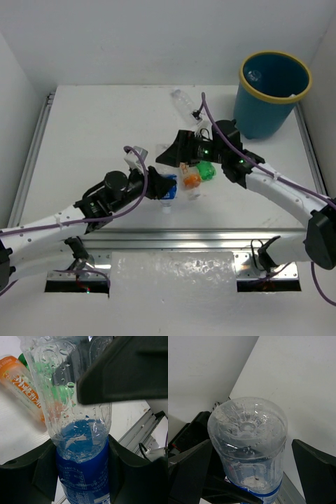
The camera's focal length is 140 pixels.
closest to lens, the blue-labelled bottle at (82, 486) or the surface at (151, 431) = blue-labelled bottle at (82, 486)
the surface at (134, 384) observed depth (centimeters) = 7
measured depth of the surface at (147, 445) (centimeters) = 51
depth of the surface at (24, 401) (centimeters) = 30
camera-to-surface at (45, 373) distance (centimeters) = 8
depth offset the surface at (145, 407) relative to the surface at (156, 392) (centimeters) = 56
